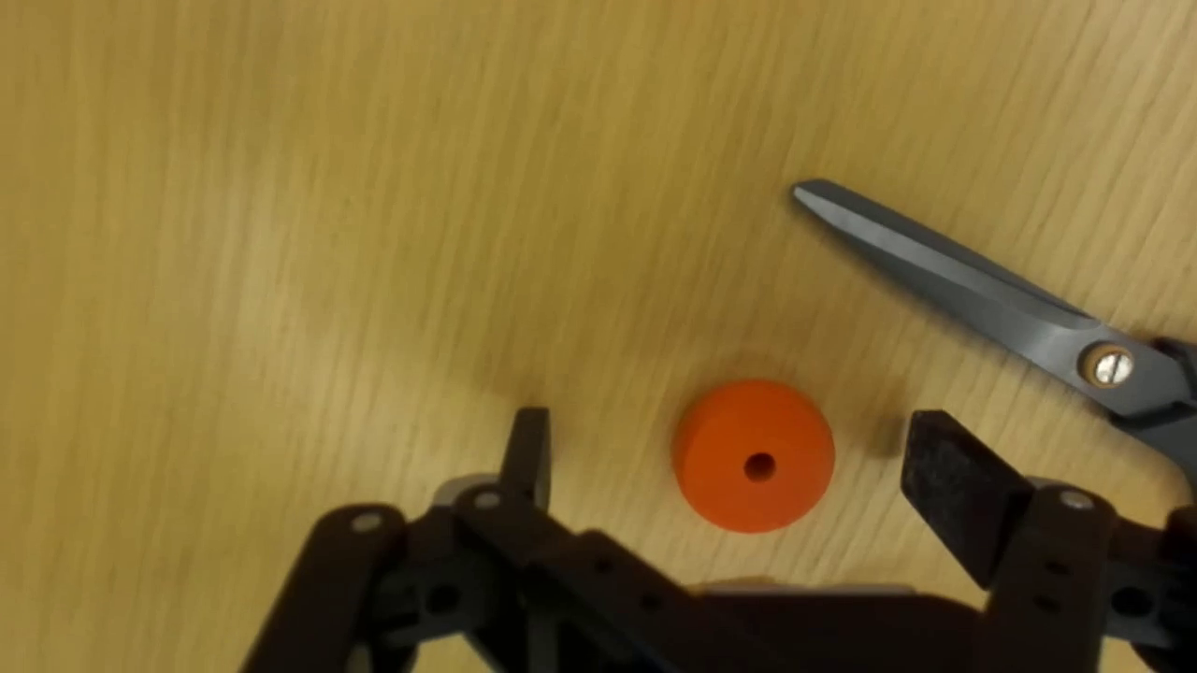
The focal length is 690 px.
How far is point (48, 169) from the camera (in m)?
0.139
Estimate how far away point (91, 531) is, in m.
0.166
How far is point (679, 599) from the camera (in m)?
0.085
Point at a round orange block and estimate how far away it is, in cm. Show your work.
Pixel: (753, 444)
Opposite edges: (675, 475), (832, 436)
Size in the image = √((832 − 675)² + (475 − 436)²) = 162 px
Real size ≈ 3.6 cm
Depth = focal length × real size / size in the image = 690 × 3.6 / 162 = 15.3 cm
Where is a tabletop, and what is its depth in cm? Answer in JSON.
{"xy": [327, 234], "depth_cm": 14.5}
